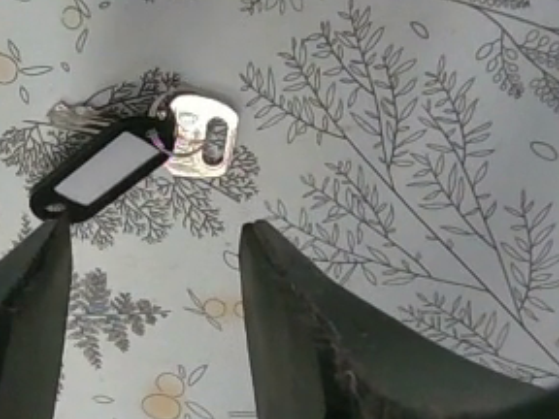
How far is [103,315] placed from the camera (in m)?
0.24

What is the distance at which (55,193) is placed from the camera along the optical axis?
20.8 cm

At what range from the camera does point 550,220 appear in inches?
8.73

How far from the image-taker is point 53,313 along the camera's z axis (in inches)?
4.75

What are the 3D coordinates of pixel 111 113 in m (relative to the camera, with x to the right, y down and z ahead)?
(-0.047, -0.027, 0.208)

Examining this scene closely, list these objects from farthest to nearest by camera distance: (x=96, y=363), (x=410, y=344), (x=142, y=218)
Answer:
(x=96, y=363), (x=142, y=218), (x=410, y=344)

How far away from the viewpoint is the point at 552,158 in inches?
8.41

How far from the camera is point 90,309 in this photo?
23.7 centimetres

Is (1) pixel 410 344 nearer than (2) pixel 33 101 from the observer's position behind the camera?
Yes

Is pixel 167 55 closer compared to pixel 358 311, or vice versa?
pixel 358 311

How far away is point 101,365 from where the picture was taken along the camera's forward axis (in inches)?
9.70

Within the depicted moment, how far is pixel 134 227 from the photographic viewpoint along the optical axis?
224 millimetres

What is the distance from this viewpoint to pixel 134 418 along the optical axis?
0.26m

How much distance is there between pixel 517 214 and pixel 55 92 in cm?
13.2

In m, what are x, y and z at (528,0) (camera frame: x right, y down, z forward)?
(0.061, -0.052, 0.195)

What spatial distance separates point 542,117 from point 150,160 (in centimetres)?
10.4

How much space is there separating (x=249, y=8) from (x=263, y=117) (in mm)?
30

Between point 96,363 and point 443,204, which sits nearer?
point 443,204

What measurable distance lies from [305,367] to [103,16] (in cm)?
13.8

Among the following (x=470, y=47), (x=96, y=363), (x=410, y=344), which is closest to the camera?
(x=410, y=344)

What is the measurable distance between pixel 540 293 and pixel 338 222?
0.06 meters

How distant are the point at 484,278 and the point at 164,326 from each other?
0.314 feet

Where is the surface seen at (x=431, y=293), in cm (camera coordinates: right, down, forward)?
(4.3, 2.4, 23.3)
